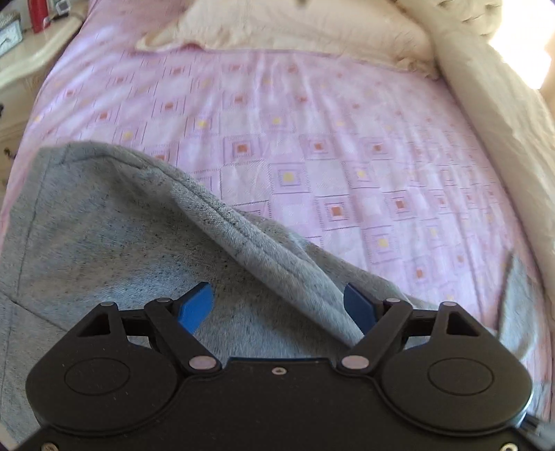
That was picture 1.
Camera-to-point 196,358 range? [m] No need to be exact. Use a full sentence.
Point 196,358 appears at a camera distance of 0.06m.
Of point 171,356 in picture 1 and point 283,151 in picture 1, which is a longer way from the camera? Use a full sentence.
Between point 171,356 in picture 1 and point 283,151 in picture 1, the more distant from the lens is point 283,151 in picture 1.
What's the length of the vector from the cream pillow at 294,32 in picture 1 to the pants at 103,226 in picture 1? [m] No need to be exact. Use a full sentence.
The segment joining the cream pillow at 294,32 in picture 1 and the pants at 103,226 in picture 1 has a length of 0.44m.
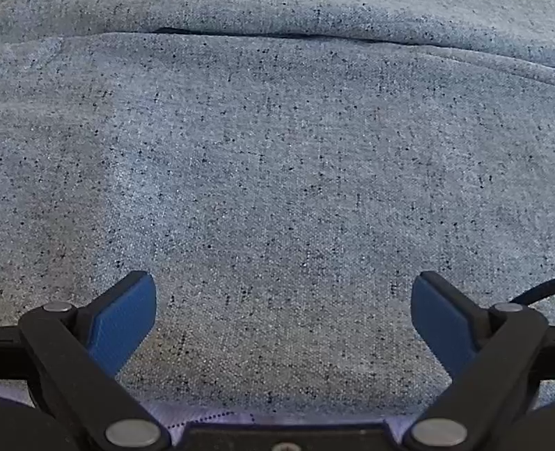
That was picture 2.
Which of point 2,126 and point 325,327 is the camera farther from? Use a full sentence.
In this photo, of point 2,126 and point 325,327, the more distant one is point 2,126.
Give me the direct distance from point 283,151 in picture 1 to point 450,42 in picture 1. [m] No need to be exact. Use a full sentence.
distance from point 283,151 in picture 1 to point 450,42 in picture 1 is roughly 0.57m
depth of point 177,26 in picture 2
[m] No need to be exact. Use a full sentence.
Point 177,26 in picture 2 sits 0.26m from the camera.
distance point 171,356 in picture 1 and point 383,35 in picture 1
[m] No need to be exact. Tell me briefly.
Straight-line distance, point 171,356 in picture 1 to point 383,35 in picture 1: 0.62m.
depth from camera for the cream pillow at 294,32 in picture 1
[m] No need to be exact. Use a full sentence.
The photo places the cream pillow at 294,32 in picture 1 at a depth of 0.37m.
